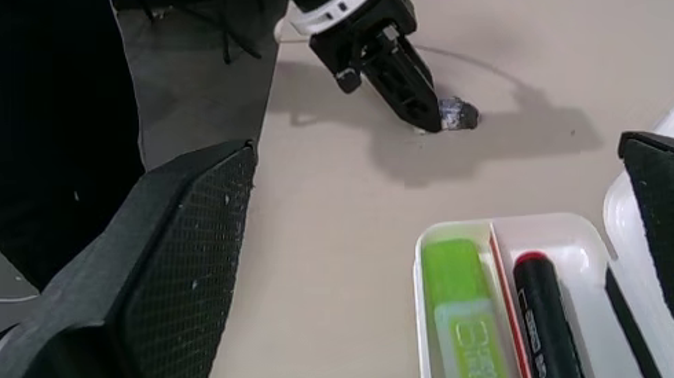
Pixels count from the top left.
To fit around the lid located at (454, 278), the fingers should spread 2.5 cm.
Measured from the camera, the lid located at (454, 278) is 24.0 cm away.
